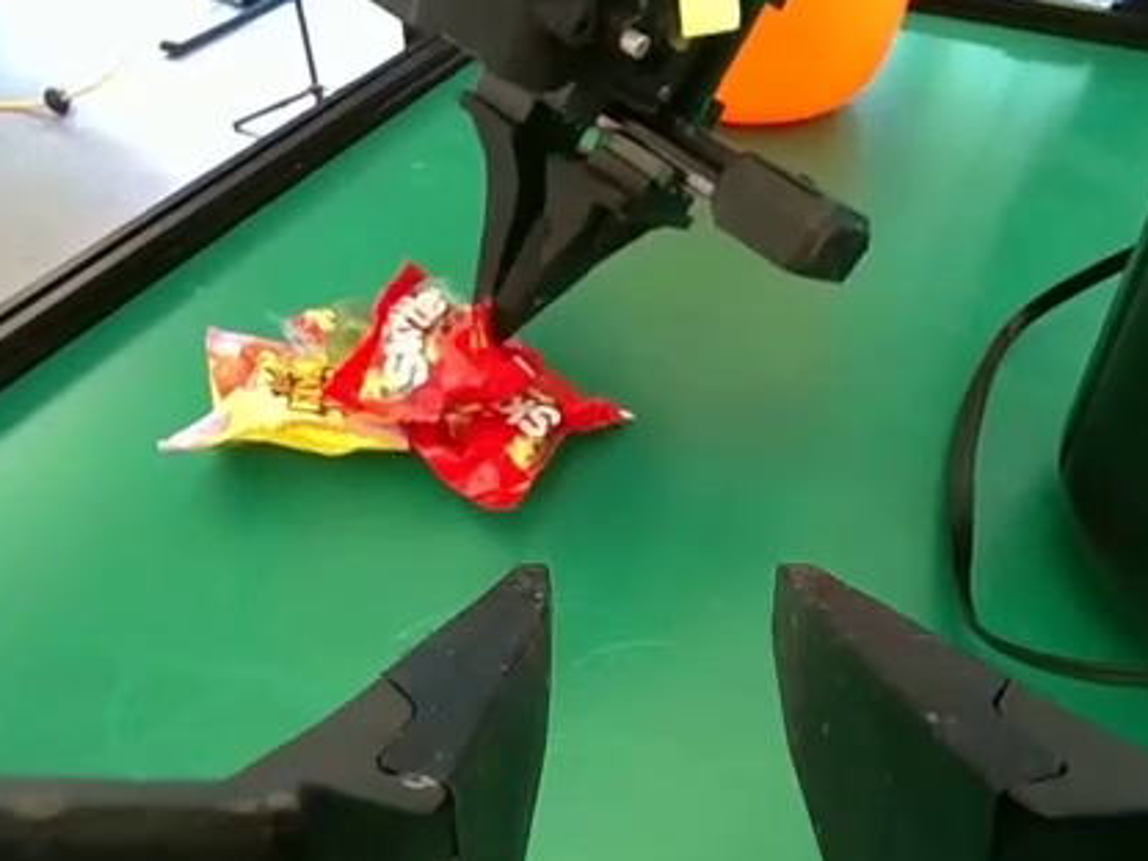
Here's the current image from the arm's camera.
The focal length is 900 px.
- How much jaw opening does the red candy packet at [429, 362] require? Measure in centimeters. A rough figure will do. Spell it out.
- Five centimetres
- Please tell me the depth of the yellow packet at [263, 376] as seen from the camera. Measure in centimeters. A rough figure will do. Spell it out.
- Thirty centimetres
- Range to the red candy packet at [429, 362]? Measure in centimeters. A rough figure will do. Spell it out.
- Twenty-eight centimetres
